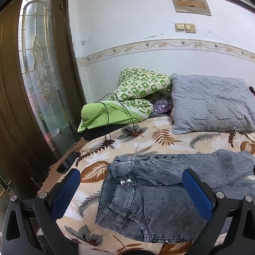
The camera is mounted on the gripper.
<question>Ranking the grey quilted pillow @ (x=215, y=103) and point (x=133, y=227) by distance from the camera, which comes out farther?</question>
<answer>the grey quilted pillow @ (x=215, y=103)</answer>
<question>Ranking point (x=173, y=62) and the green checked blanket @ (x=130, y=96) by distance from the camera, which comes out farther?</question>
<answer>point (x=173, y=62)</answer>
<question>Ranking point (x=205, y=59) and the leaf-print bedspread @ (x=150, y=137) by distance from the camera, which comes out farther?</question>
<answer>point (x=205, y=59)</answer>
